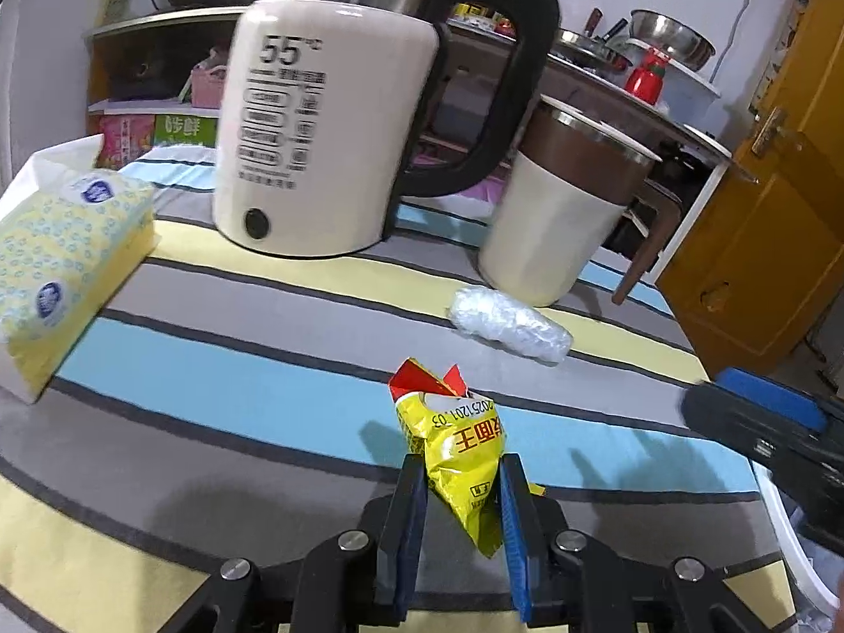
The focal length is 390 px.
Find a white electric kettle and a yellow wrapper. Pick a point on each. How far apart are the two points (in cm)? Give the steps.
White electric kettle: pixel (335, 70), depth ≈ 15.4 cm
Yellow wrapper: pixel (460, 436), depth ≈ 11.4 cm
Gap across the image ≈ 18.5 cm
Depth gap = 15.4 − 11.4 = 4.0 cm
Distance = √(gap across the image² + depth gap²) = √(18.5² + 4.0²) = 18.9 cm
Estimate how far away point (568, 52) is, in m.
0.68
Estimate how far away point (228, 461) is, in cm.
13.1
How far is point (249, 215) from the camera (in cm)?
20.5
